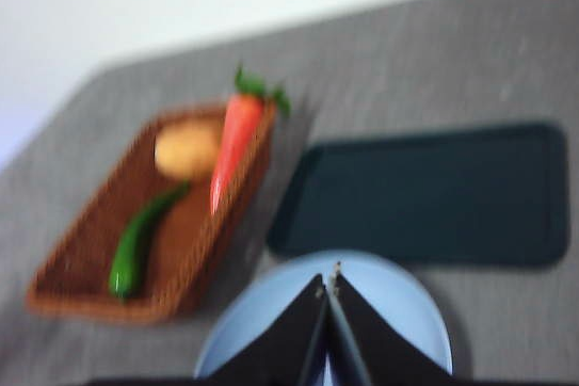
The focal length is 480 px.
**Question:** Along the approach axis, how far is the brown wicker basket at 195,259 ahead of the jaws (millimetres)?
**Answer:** Still 254 millimetres.

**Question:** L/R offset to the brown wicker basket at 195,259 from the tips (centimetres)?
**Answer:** I'd say 11.5 centimetres left.

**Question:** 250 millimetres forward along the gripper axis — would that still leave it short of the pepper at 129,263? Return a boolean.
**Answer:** True

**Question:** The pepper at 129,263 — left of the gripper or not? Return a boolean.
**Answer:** True

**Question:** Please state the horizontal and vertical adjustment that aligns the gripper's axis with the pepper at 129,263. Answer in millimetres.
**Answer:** It's 201 millimetres left and 172 millimetres down in the gripper's frame.

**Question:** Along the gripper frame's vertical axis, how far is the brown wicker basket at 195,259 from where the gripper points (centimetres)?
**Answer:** Move 13.2 centimetres down.

